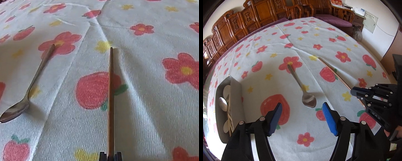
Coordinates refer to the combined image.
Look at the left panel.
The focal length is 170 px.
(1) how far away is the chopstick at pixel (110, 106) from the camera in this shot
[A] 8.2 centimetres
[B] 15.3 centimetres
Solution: [B]
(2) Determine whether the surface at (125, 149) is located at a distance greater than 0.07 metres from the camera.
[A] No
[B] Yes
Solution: [B]
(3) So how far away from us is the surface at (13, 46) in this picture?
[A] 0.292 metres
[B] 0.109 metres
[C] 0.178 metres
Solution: [A]
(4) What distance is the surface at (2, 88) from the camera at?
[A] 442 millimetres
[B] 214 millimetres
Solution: [B]
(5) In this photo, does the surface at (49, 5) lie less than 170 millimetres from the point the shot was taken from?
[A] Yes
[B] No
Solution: [B]
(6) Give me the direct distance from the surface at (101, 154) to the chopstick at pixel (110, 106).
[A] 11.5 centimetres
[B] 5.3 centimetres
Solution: [B]
